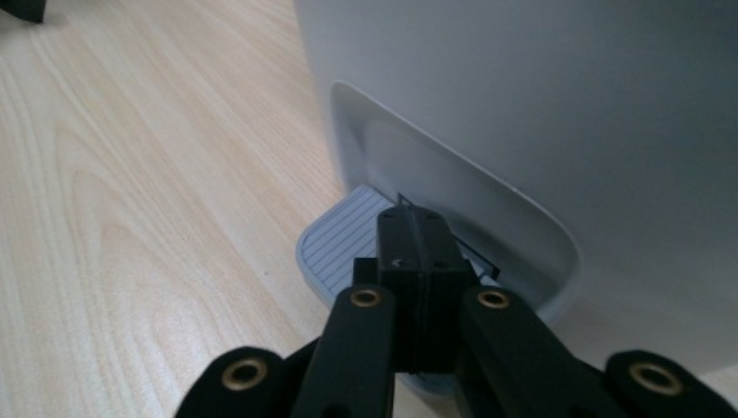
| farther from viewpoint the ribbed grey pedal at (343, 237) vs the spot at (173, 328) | the spot at (173, 328) |
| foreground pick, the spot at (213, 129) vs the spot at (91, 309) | the spot at (91, 309) |
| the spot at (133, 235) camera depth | 15.7 centimeters |
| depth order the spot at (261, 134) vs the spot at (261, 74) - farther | the spot at (261, 74) |
